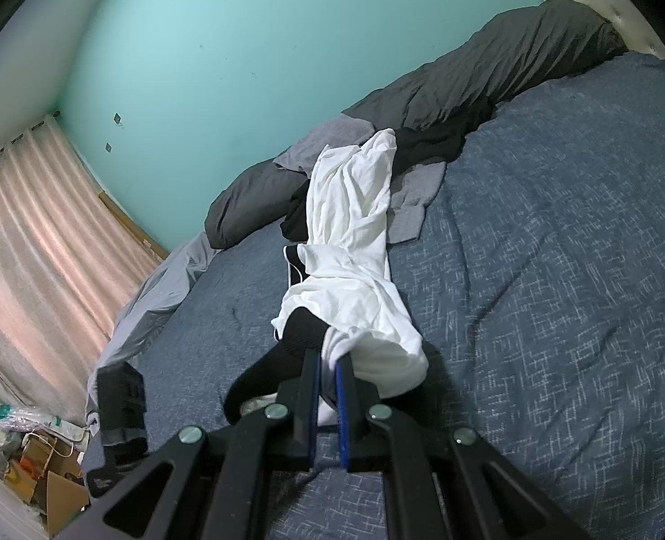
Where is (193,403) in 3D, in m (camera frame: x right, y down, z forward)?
(-0.223, 0.210, 0.365)

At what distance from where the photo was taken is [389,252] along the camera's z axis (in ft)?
1.181

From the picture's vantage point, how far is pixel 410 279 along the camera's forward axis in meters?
0.295

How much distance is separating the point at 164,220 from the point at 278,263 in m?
1.465

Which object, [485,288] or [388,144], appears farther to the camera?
[388,144]

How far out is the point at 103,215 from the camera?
1.434 metres

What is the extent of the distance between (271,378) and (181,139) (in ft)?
5.000

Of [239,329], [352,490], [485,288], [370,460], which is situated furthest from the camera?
[239,329]

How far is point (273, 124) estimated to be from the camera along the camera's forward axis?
1.088 meters

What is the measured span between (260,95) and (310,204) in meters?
0.849

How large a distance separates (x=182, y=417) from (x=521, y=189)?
0.589 meters

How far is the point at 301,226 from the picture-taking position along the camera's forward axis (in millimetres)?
612

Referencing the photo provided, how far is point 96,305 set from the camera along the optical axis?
1.195m

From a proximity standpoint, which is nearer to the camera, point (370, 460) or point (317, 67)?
point (370, 460)

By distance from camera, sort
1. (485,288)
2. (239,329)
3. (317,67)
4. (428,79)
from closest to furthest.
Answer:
(485,288)
(239,329)
(428,79)
(317,67)

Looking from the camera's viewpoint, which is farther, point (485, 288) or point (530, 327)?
point (485, 288)

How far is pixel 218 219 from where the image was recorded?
109.3 centimetres

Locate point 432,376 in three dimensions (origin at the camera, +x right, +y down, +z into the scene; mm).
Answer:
(77, 80, 192)

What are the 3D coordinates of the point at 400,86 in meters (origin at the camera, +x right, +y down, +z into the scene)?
(0.213, -0.577, 0.708)

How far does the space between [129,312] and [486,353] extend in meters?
1.635

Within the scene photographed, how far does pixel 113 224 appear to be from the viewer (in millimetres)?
1484

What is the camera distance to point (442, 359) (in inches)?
7.71

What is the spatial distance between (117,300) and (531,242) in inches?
74.94
